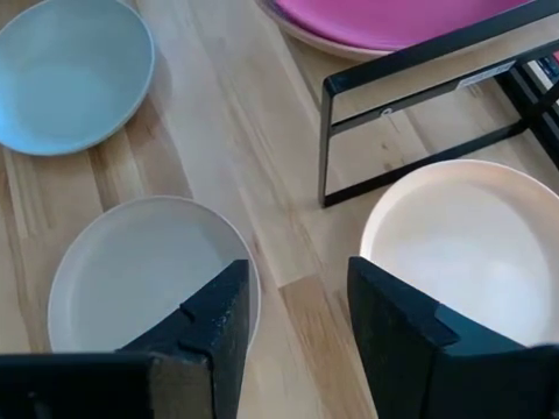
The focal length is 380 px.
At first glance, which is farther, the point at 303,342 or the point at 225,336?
the point at 303,342

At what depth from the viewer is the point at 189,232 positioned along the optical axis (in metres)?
0.351

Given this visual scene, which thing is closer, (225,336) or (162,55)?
(225,336)

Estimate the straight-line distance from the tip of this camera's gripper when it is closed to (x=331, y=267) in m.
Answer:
0.233

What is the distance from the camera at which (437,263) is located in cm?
33.2

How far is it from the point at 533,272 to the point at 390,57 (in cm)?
24.6

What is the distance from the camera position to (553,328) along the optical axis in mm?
307

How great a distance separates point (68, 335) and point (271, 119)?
0.276 meters

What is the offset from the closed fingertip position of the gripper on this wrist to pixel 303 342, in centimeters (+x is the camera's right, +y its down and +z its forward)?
(1.4, 9.4, 21.0)

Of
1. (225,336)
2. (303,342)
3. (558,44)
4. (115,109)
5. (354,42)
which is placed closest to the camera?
(225,336)

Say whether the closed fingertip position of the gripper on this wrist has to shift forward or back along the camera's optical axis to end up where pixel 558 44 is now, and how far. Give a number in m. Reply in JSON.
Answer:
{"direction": "forward", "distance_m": 0.113}

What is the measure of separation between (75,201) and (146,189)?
74 millimetres

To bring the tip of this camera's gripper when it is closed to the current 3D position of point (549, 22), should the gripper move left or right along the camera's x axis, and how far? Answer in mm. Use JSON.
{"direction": "right", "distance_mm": 147}

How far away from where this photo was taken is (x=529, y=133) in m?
0.360

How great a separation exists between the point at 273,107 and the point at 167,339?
349 mm

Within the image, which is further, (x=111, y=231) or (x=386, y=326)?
(x=111, y=231)

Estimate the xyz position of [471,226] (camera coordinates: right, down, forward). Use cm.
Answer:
(16.8, 1.5, 33.9)

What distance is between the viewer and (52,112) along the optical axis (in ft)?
1.313

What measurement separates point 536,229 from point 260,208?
9.45 inches

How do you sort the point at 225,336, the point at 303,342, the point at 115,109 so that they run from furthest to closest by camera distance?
the point at 115,109
the point at 303,342
the point at 225,336

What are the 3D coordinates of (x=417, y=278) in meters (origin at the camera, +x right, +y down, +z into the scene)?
(0.118, 0.059, 0.329)

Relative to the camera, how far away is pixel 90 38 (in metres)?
0.424

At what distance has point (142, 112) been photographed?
0.394 m

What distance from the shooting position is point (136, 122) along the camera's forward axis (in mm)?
391

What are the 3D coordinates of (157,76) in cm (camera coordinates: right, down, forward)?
(-13.3, -14.5, 40.6)

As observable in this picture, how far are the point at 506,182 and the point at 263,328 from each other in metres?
0.246

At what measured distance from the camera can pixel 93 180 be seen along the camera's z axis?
37.4cm
